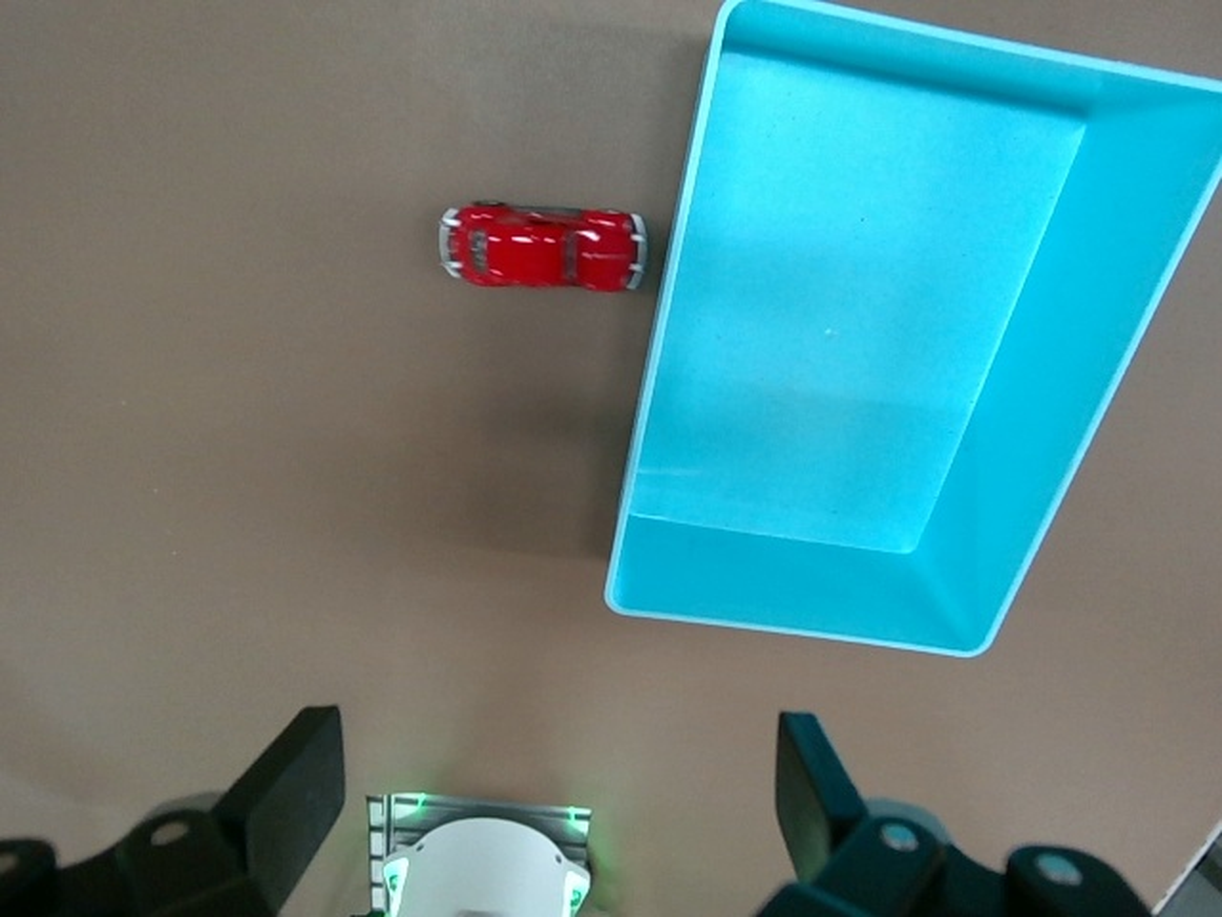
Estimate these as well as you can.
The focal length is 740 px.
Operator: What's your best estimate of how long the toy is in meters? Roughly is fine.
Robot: 0.12
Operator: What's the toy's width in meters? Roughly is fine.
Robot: 0.04
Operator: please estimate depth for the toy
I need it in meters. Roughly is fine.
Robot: 0.41
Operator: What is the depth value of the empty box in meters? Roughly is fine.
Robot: 0.45
